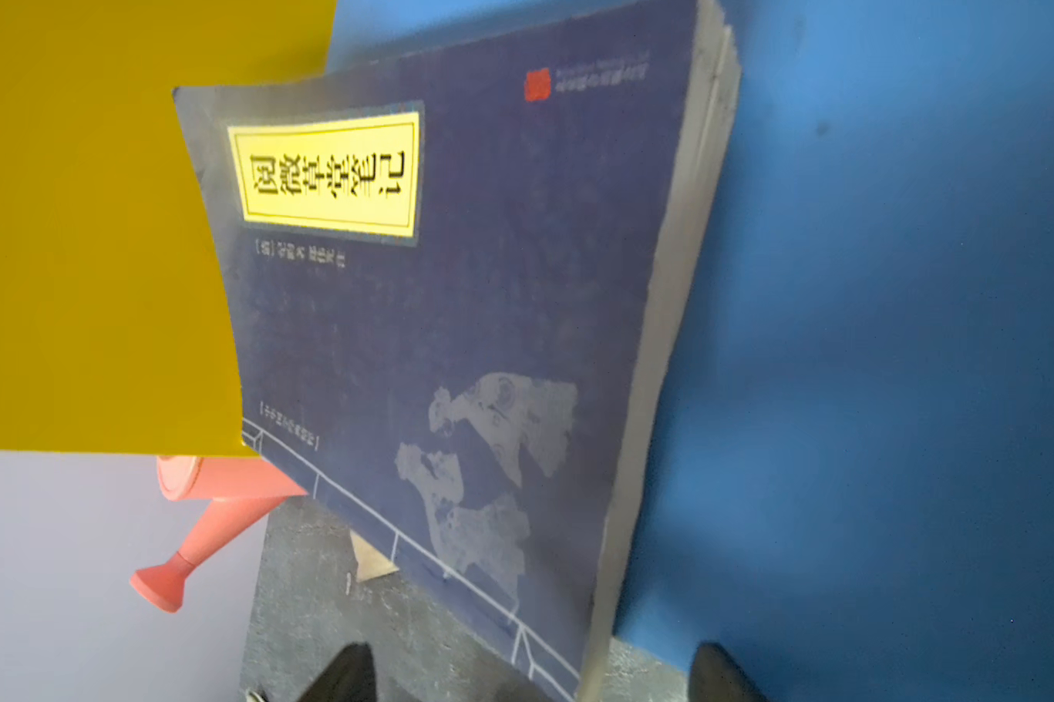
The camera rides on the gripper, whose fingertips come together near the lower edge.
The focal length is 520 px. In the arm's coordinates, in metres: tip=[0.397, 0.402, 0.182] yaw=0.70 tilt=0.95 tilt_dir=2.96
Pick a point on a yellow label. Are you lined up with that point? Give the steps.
Yellow label: pixel (330, 173)
Spot straight below the gripper: (581, 651)
Offset right in the image ≈ -0.069 m
Offset up in the image ≈ 0.118 m
Image right, in the arm's axes = (cos(yaw), sin(yaw)) = (cos(0.70), sin(0.70)) = (0.765, 0.644)
Image up, in the arm's axes = (-sin(yaw), cos(yaw)) = (-0.644, 0.765)
Move = offset right · image right + offset up · image up = -0.069 · (0.765, 0.644) + 0.118 · (-0.644, 0.765) = (-0.129, 0.046) m
New position = tip + move = (0.397, 0.402) + (-0.129, 0.046) = (0.268, 0.448) m
Length of the move = √((-0.129)² + 0.046²) = 0.137 m
Lined up (within 0.02 m)? 0.137 ≥ 0.02, so no
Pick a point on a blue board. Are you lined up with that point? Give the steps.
Blue board: pixel (951, 517)
Spot straight below the gripper: (581, 651)
Offset right in the image ≈ 0.062 m
Offset up in the image ≈ 0.026 m
Image right, in the arm's axes = (cos(yaw), sin(yaw)) = (cos(0.70), sin(0.70)) = (0.765, 0.644)
Image up, in the arm's axes = (-sin(yaw), cos(yaw)) = (-0.644, 0.765)
Move = offset right · image right + offset up · image up = 0.062 · (0.765, 0.644) + 0.026 · (-0.644, 0.765) = (0.031, 0.060) m
New position = tip + move = (0.397, 0.402) + (0.031, 0.060) = (0.428, 0.462) m
Length of the move = √(0.031² + 0.060²) = 0.068 m
Lined up (within 0.02 m)? 0.068 ≥ 0.02, so no
